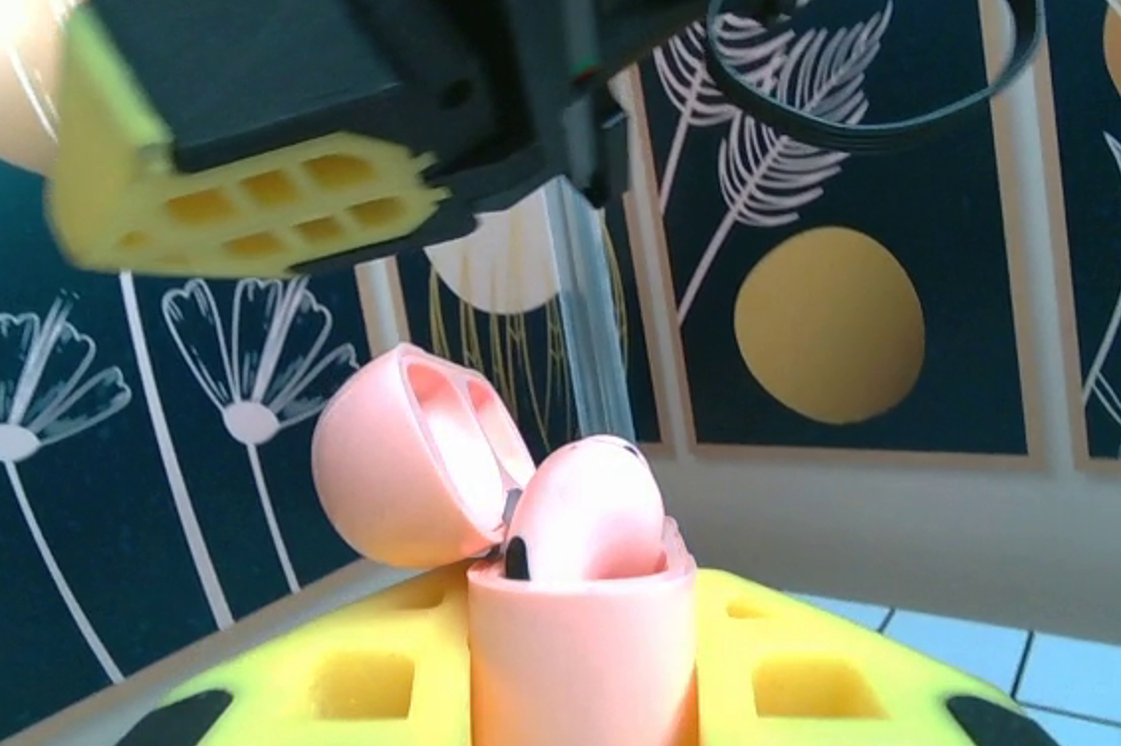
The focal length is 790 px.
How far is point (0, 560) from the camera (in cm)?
44.7
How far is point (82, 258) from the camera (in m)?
0.133
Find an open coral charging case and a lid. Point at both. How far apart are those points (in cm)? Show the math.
Open coral charging case: pixel (582, 675), depth ≈ 6.2 cm
Lid: pixel (413, 457), depth ≈ 7.5 cm
Gap across the image ≈ 2.2 cm
Depth gap = 7.5 - 6.2 = 1.3 cm
Straight-line distance = √(gap across the image² + depth gap²) = √(2.2² + 1.3²) = 2.6 cm
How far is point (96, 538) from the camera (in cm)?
48.6
